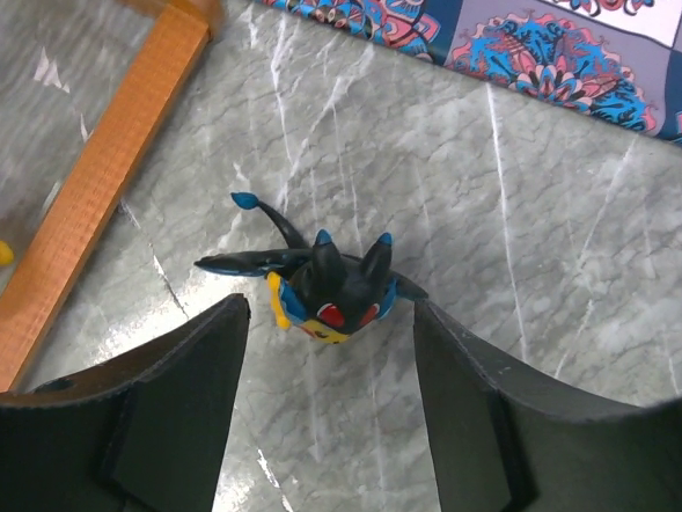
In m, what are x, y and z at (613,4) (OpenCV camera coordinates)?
(0.144, -0.133, 0.234)

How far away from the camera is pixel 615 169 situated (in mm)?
230

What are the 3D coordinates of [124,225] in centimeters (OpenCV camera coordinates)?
(-10.0, -1.4, 21.1)

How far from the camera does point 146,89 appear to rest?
192 mm

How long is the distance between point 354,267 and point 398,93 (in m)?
0.11

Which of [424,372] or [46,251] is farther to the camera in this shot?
[46,251]

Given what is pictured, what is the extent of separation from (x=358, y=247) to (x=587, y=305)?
0.390 ft

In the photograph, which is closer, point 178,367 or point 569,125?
point 178,367

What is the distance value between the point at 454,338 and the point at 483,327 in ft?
0.41

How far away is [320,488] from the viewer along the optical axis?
209mm

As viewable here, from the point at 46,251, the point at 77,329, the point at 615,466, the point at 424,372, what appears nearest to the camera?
the point at 615,466

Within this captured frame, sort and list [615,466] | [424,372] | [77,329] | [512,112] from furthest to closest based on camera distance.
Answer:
[512,112] > [77,329] > [424,372] > [615,466]

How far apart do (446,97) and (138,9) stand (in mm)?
154

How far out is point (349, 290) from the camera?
0.15m

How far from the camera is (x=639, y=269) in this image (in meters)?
0.23

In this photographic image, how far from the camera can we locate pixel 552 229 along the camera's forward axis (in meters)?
0.23

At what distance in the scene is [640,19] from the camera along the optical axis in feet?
0.77

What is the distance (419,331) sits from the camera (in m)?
0.14

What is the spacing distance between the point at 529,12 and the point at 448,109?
0.07 metres

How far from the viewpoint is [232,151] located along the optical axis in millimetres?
217

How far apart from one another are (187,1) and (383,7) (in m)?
0.09

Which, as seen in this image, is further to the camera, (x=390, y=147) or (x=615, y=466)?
(x=390, y=147)

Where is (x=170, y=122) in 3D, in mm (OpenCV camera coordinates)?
(-81, -64, 216)
